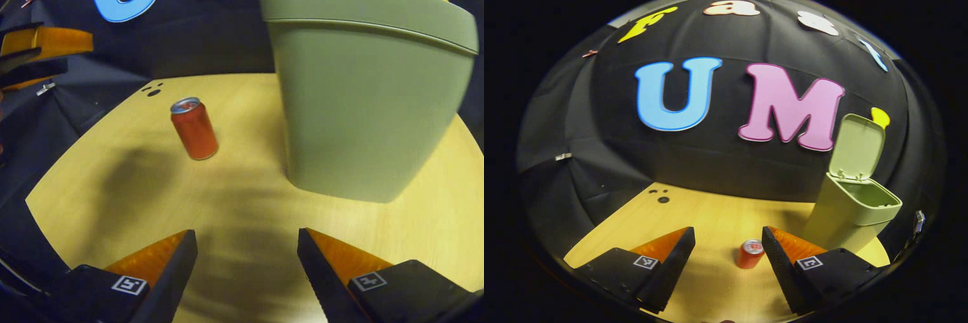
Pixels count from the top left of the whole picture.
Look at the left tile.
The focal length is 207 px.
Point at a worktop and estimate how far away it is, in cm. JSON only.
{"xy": [243, 219], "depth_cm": 26.7}
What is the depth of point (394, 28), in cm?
9.2
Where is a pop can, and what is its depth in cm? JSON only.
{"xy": [195, 128], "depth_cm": 33.6}
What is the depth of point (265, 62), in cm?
57.4
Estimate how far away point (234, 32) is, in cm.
49.6
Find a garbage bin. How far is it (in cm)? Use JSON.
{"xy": [365, 103], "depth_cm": 15.4}
